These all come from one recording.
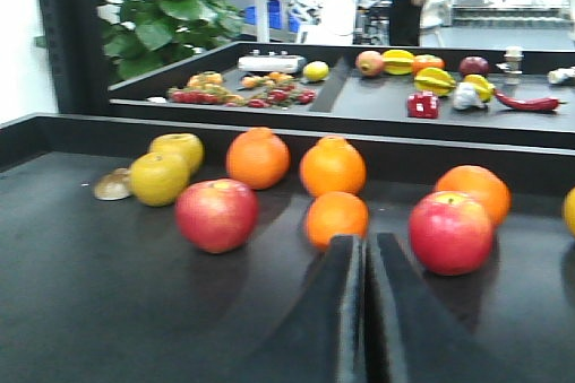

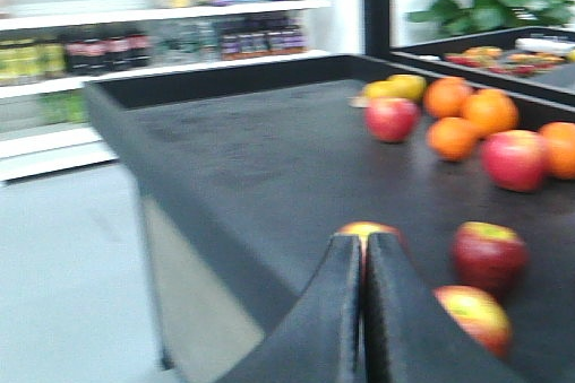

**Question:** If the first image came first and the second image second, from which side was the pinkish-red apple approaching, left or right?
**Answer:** Left.

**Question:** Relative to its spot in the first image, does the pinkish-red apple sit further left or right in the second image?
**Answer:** Right.

